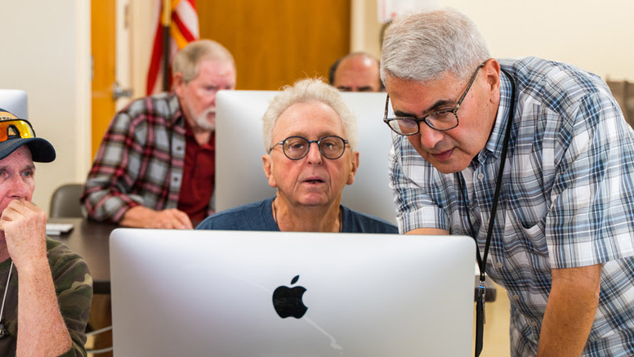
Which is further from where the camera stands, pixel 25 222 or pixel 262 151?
pixel 262 151

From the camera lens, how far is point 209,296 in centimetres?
111

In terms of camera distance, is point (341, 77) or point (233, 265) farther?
point (341, 77)

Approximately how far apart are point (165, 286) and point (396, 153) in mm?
643

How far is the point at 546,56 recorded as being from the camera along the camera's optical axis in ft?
16.1

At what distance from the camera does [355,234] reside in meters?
1.12

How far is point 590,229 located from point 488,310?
98.0 inches

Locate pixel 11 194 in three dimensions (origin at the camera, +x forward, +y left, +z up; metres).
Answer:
(1.67, 0.61, -0.03)

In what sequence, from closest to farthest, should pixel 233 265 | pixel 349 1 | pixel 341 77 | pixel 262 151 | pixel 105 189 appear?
pixel 233 265
pixel 262 151
pixel 105 189
pixel 341 77
pixel 349 1

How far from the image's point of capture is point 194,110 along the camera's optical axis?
9.53ft

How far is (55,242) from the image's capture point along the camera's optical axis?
171cm

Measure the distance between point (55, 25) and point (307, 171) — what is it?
1.87 meters

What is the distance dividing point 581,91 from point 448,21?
243mm

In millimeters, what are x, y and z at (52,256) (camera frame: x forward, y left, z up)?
(1661, 526, -155)

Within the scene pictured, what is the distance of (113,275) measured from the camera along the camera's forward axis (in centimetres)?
112

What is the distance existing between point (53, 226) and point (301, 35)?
2.98 meters

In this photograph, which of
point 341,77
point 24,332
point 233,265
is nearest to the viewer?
point 233,265

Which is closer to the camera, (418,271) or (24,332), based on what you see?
(418,271)

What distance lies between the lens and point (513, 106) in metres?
1.45

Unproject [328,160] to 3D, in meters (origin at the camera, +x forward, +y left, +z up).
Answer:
(1.89, -0.03, 0.04)

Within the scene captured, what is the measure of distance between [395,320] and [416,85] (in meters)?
0.40

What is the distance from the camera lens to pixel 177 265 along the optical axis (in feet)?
3.64

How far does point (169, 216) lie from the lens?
2587mm
